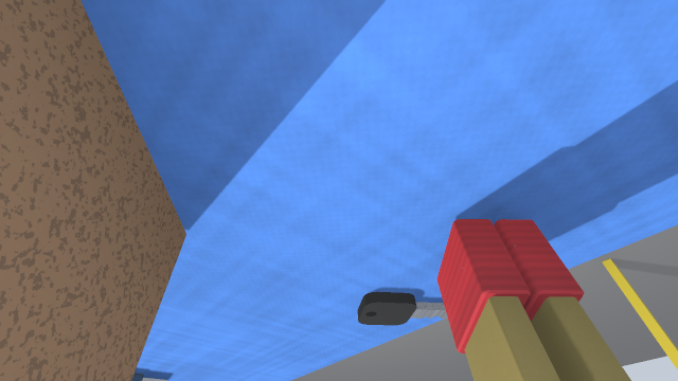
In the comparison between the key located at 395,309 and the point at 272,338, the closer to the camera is the key located at 395,309.
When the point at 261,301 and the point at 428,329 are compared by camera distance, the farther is the point at 428,329.
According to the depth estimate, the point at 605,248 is 9.4cm from the camera.
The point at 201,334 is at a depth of 13.1cm.
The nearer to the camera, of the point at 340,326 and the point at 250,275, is the point at 250,275.
